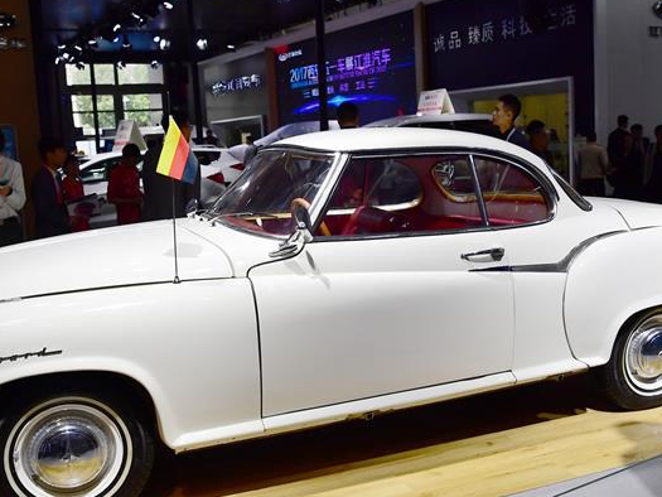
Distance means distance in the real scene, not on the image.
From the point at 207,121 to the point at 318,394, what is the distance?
2520 centimetres

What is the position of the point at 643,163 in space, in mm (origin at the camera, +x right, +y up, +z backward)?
(4575, 1243, -11851)

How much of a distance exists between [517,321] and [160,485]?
186 centimetres

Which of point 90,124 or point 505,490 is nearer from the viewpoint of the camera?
point 505,490

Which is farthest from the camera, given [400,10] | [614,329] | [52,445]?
[400,10]

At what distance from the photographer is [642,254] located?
431 centimetres

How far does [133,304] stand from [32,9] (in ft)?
28.5

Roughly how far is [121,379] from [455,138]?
2.05m

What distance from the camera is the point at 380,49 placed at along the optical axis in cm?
1876

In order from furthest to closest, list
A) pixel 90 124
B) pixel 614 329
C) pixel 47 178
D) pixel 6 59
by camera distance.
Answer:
pixel 90 124 → pixel 6 59 → pixel 47 178 → pixel 614 329

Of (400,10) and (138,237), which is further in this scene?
(400,10)

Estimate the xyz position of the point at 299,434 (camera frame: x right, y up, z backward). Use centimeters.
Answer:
(-17, -98, -429)

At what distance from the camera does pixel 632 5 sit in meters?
14.0

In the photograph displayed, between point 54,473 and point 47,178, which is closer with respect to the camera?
point 54,473

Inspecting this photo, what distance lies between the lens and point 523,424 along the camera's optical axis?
4.34m

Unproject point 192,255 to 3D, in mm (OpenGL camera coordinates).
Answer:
(-596, -31, -3543)

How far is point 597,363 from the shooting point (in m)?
4.24

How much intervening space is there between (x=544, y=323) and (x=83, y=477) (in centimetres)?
227

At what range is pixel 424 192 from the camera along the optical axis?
4.40 metres

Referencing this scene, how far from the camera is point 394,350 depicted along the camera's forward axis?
372cm

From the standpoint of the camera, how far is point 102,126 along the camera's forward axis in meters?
31.9

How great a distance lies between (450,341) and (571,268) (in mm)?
798

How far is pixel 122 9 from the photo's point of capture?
75.1ft
